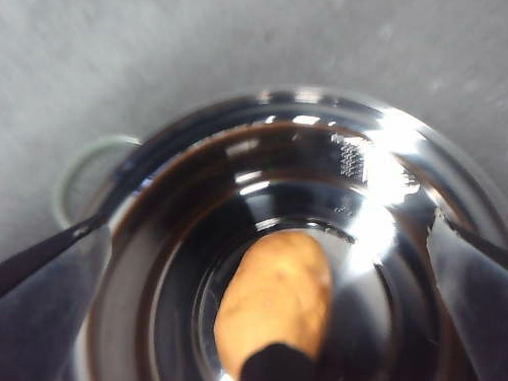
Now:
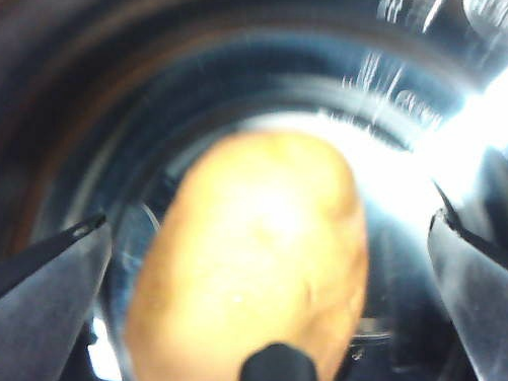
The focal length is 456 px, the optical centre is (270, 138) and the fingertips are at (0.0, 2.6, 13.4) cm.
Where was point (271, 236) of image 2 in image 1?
[281, 276]
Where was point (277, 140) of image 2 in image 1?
[287, 235]
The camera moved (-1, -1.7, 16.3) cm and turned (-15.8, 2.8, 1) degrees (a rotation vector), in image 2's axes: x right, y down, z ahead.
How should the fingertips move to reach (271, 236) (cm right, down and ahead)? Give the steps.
Match in image 1: (281, 276)
Lens distortion: small
Corrected for the turn = (281, 276) rotated by (15.8, -2.8, -1) degrees = (260, 146)
Disparity in y = 146 - 236 = -90 px
Pixels from centre = 146 - 138 = 8 px
Depth = (focal length · move down - pixels from centre · move ahead) / disparity = (456 · (-1.7) - 8 · 16.3) / (-90) = (-775.2 - 130.4) / (-90) = -905.6 / (-90) = 10.1 cm
Right of the camera = (x - centre x) · depth / focal length = (271 - 270) · 10.1 / 456 = 0.0 cm
Down from the camera = (y - centre y) · depth / focal length = (236 - 138) · 10.1 / 456 = 2.2 cm
Offset = (right, down, depth) - fingertips = (0.0, 2.2, 10.1) - (0.0, 2.6, 13.4) = (0.0, -0.4, -3.3) cm
If I closed now, would that point be between the fingertips? maybe
